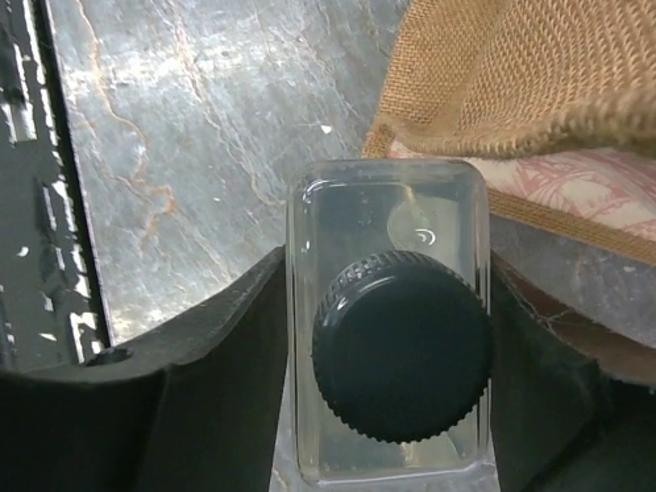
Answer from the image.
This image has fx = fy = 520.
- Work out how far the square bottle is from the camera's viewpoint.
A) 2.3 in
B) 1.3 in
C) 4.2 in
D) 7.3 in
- C
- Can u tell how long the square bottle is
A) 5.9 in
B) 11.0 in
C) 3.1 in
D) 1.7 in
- C
